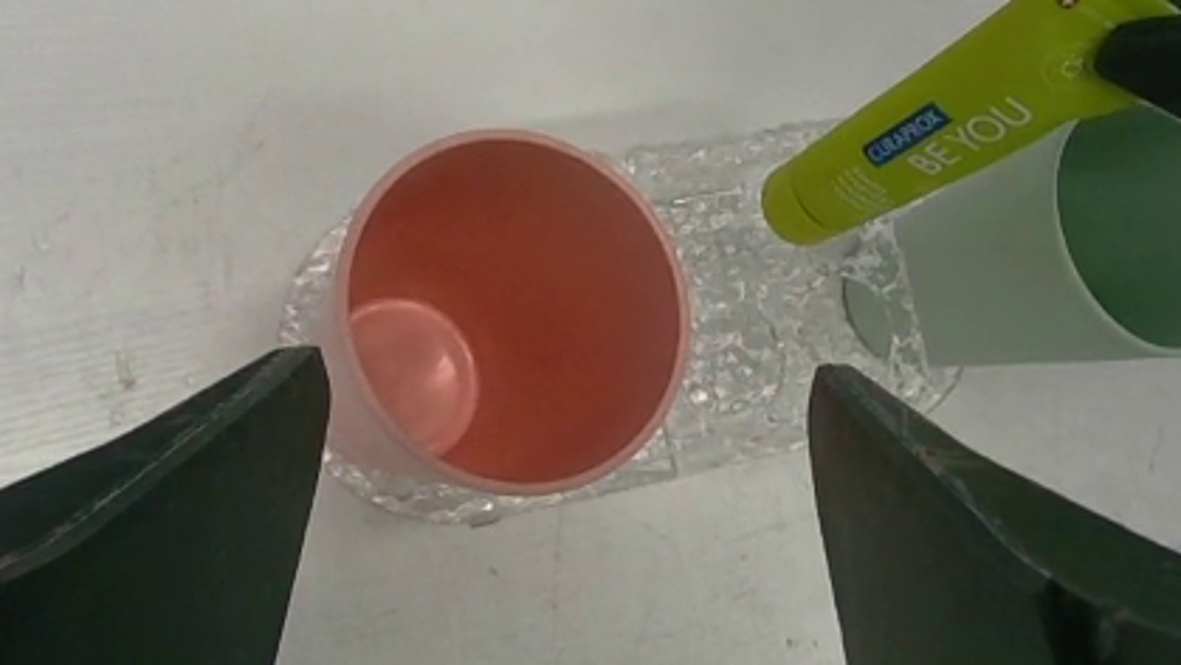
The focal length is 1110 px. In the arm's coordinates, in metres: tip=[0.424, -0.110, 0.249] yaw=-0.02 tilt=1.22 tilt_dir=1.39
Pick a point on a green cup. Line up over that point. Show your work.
Green cup: pixel (1097, 243)
Spot straight below the gripper: (289, 501)
Gap right in the image ≈ 0.273 m
Gap up in the image ≈ 0.100 m
Image right, in the arm's axes = (cos(yaw), sin(yaw)) = (cos(-0.02), sin(-0.02)) = (1.000, -0.020)
Image up, in the arm's axes = (-sin(yaw), cos(yaw)) = (0.020, 1.000)
Move = gap right × image right + gap up × image up = 0.273 × (1.000, -0.020) + 0.100 × (0.020, 1.000) = (0.275, 0.095) m
New position = tip + move = (0.424, -0.110) + (0.275, 0.095) = (0.699, -0.015) m
Distance to move = √(0.275² + 0.095²) = 0.291 m
Lined up before the move (within 0.02 m)? 0.291 ≥ 0.02, so no
